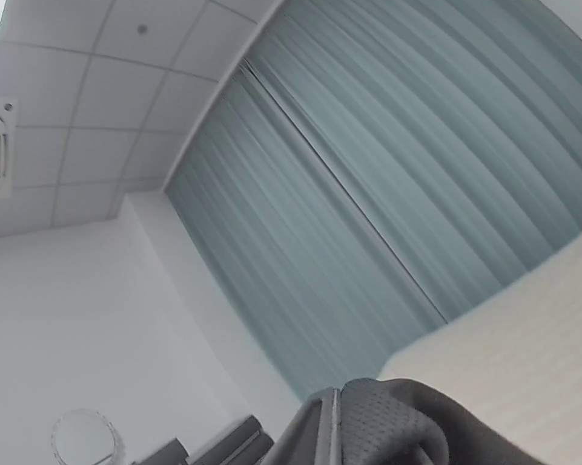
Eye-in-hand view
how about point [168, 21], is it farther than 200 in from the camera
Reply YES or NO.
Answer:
NO
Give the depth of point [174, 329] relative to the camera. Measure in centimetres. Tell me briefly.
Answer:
From where the picture was taken, point [174, 329] is about 286.9 cm away.
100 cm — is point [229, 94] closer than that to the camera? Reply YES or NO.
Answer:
NO
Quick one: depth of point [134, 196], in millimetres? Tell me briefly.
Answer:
The depth of point [134, 196] is 3109 mm.
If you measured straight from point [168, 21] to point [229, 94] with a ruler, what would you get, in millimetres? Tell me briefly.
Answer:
The actual distance between point [168, 21] and point [229, 94] is close to 871 mm.
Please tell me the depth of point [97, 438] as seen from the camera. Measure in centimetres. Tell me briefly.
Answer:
Looking through the camera, point [97, 438] is about 193.7 cm away.
